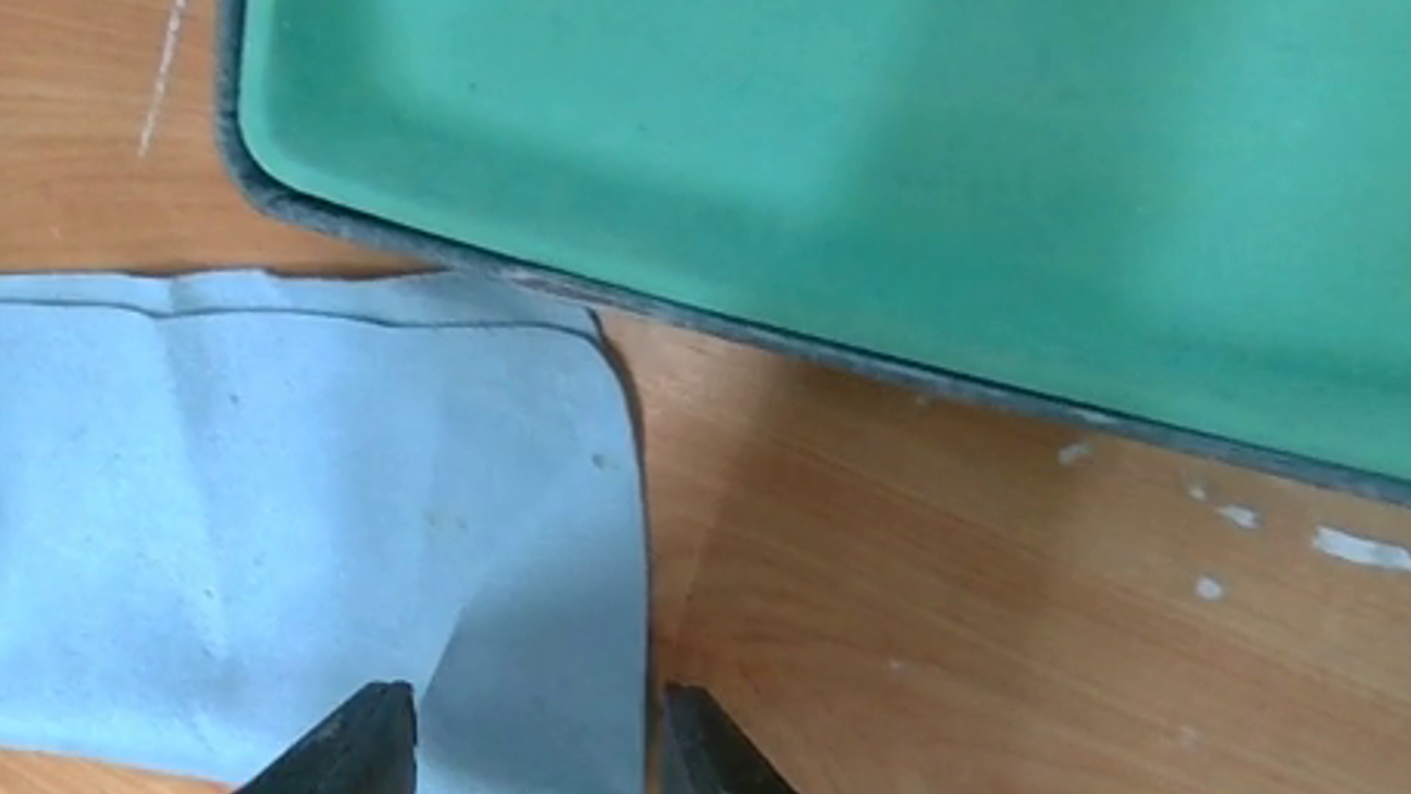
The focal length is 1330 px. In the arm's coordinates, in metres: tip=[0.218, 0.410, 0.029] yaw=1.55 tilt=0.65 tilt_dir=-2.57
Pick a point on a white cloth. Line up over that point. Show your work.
White cloth: at (192, 498)
Going straight down, the gripper lands at: (556, 696)
Offset right in the image ≈ -0.048 m
Offset up in the image ≈ 0.019 m
Image right, in the arm's axes = (cos(yaw), sin(yaw)) = (cos(1.55), sin(1.55)) = (0.021, 1.000)
Image up, in the arm's axes = (-sin(yaw), cos(yaw)) = (-1.000, 0.021)
Move = offset right × image right + offset up × image up = -0.048 × (0.021, 1.000) + 0.019 × (-1.000, 0.021) = (-0.020, -0.048) m
New position = tip + move = (0.218, 0.410) + (-0.020, -0.048) = (0.198, 0.362) m
Length of the move = √((-0.020)² + (-0.048)²) = 0.052 m
Lined up to begin with (within 0.02 m)? 0.052 ≥ 0.02, so no
